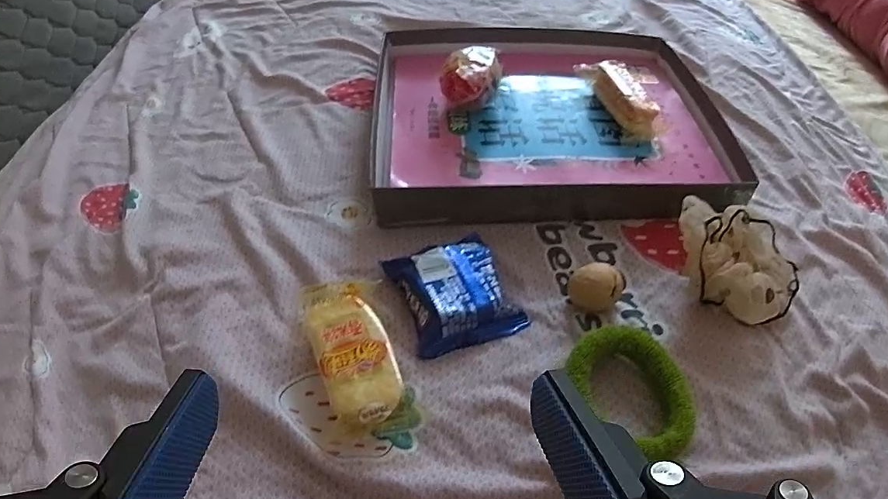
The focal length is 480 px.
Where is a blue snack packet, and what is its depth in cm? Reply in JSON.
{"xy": [453, 291], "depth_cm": 27.5}
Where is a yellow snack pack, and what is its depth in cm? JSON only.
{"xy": [345, 333], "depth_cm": 25.5}
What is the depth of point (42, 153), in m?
0.434
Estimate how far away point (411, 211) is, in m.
0.330
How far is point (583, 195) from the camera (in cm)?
30.7
